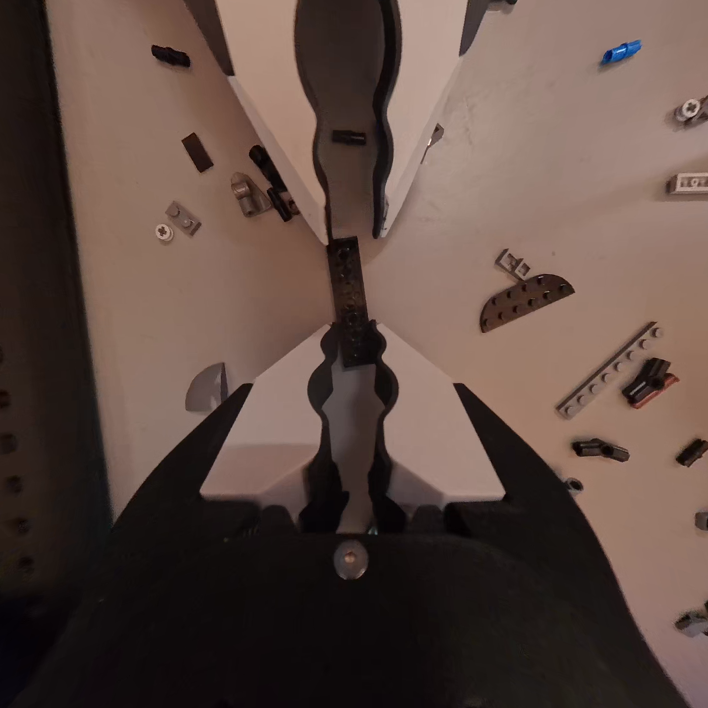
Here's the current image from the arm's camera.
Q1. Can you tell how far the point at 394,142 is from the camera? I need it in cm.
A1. About 10.5 centimeters.

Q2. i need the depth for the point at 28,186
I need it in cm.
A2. About 14.0 centimeters.

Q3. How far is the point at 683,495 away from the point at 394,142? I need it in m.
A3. About 0.227 meters.

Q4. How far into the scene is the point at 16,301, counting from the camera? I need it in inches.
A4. About 5.5 inches.

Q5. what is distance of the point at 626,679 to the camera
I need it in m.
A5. About 0.039 meters.

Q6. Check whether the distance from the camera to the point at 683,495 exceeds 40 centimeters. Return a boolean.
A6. False

